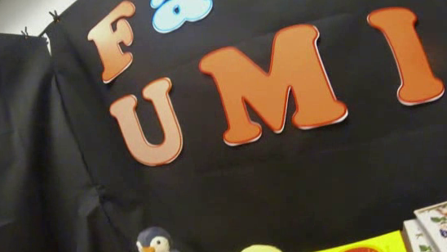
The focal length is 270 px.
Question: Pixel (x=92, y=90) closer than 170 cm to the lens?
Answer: yes

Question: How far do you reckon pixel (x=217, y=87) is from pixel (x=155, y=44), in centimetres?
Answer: 32.4

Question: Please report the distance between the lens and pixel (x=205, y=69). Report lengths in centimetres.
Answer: 85.2

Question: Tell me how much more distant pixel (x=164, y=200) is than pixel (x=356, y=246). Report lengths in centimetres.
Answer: 50.4

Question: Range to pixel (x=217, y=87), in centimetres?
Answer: 84.7

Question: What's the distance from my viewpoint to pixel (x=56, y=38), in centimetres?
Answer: 129.4

